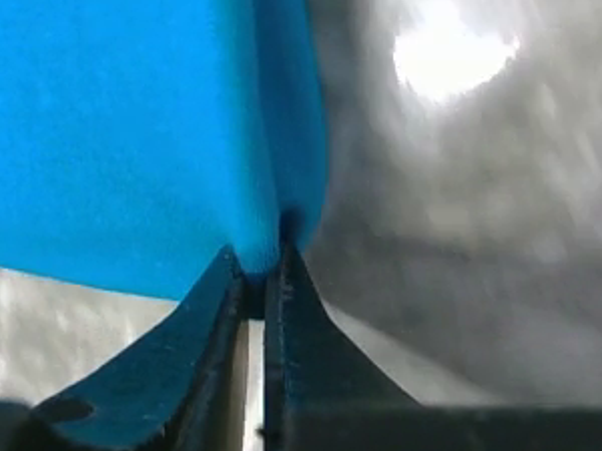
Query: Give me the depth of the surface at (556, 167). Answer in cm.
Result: 11.6 cm
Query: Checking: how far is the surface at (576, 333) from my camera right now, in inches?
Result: 4.9 in
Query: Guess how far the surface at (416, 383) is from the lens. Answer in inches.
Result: 5.9 in
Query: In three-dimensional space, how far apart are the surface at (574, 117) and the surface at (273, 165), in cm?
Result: 5.0 cm
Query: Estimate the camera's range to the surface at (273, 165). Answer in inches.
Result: 5.3 in
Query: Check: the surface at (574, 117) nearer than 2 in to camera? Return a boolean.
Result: False
